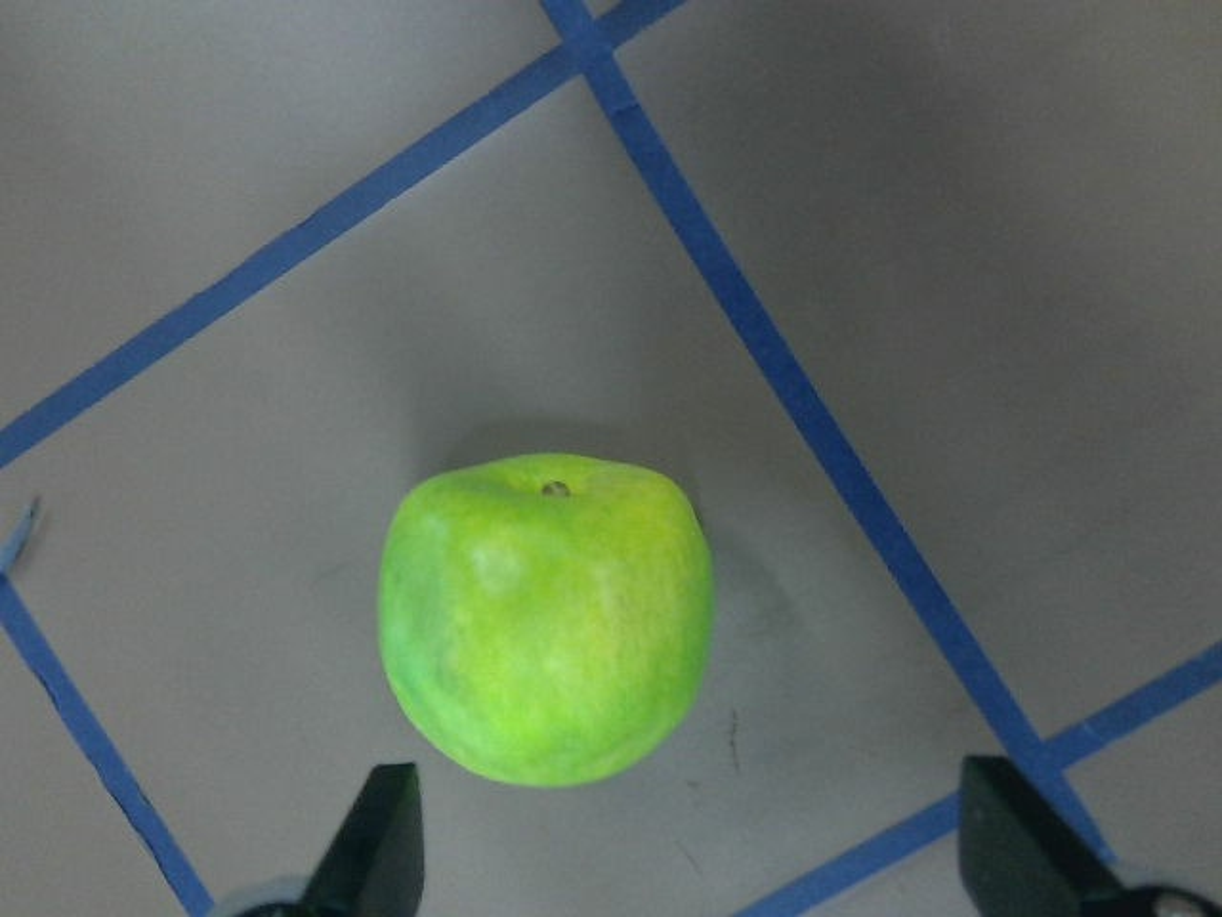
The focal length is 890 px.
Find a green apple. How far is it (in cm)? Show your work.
Position in the image: (545, 591)
Edge pixels: (380, 619), (711, 619)
Span in the image = 711 - 380 = 331 px
Actual span ≈ 7.6 cm
Depth = focal length · actual span / span in the image = 890 · 7.6 / 331 = 20.4 cm
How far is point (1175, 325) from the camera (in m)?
0.238
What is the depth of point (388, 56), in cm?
24.5
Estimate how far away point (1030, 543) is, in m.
0.245
